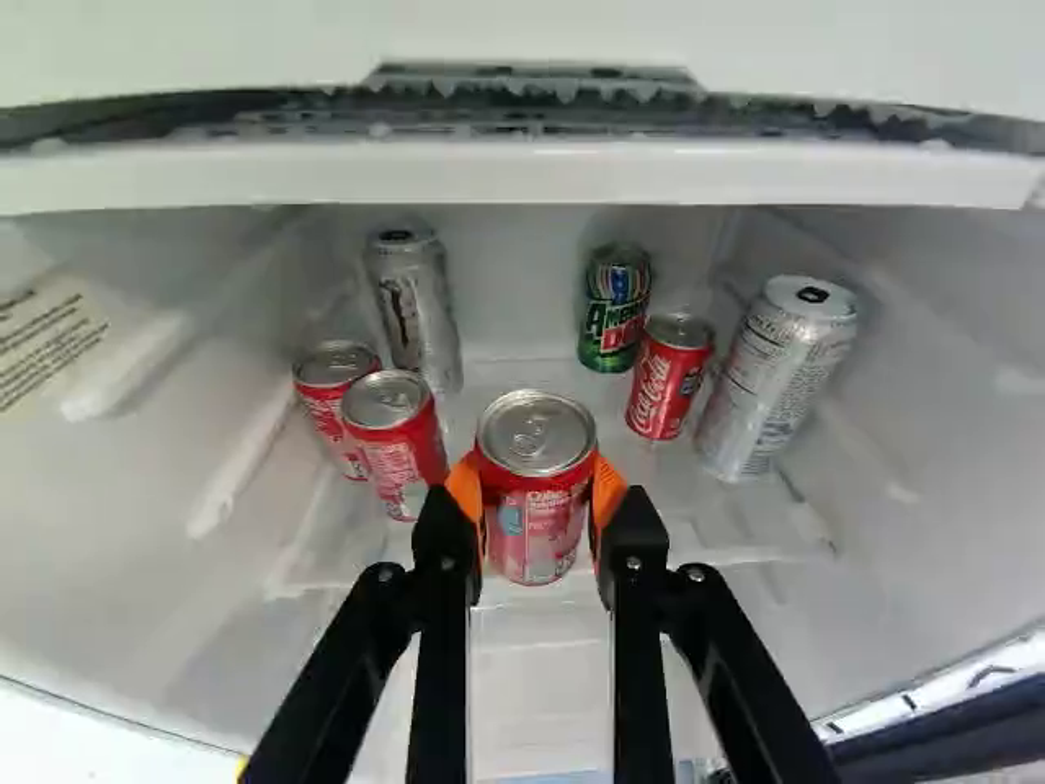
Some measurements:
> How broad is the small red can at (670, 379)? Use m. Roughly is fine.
About 0.06 meters.
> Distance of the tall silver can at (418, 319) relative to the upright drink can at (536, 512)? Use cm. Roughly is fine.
About 21 centimeters.
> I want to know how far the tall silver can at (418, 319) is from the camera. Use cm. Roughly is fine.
About 33 centimeters.
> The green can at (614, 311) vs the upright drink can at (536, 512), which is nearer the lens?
The upright drink can.
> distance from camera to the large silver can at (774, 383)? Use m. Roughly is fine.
About 0.26 meters.
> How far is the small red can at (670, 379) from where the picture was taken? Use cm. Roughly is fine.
About 33 centimeters.
